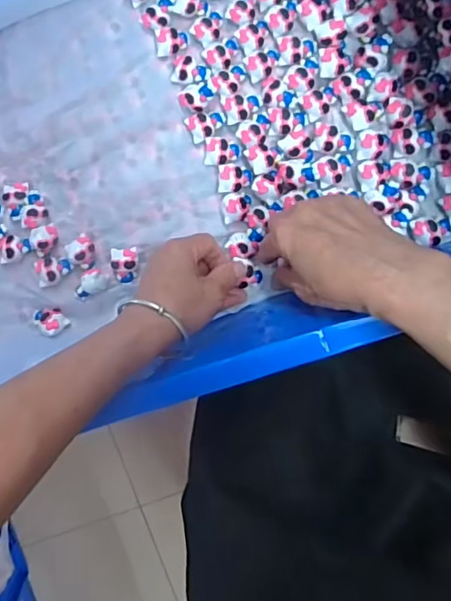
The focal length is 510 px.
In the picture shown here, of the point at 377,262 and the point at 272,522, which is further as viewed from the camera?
the point at 272,522

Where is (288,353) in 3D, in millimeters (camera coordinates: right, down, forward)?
(41, 31, 382)

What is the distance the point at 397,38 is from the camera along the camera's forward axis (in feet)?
1.38

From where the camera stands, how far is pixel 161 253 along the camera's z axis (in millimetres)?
405

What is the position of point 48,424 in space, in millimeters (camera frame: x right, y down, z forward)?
(-104, 69, 311)

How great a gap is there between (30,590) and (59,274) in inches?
34.97

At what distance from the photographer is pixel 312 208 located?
364 mm

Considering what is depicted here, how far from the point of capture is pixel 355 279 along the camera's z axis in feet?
1.09

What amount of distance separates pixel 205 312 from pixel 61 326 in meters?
0.16

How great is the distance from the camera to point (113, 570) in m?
1.10

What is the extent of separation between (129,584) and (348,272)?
97.1cm

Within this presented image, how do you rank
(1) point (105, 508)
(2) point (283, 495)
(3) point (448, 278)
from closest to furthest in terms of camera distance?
(3) point (448, 278), (2) point (283, 495), (1) point (105, 508)

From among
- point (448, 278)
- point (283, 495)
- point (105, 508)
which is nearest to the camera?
point (448, 278)

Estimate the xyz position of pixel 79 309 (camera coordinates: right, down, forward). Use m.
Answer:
(-0.139, 0.006, 0.485)

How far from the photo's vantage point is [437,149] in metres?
0.44

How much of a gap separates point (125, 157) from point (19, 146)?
0.10 meters

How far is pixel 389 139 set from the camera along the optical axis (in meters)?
0.45

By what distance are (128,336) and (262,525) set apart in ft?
0.56

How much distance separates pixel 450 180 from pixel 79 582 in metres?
1.03

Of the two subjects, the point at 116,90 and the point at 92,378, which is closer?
the point at 92,378

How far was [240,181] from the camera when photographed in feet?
1.46

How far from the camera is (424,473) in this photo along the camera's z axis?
0.44 meters

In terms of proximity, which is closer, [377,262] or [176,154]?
[377,262]
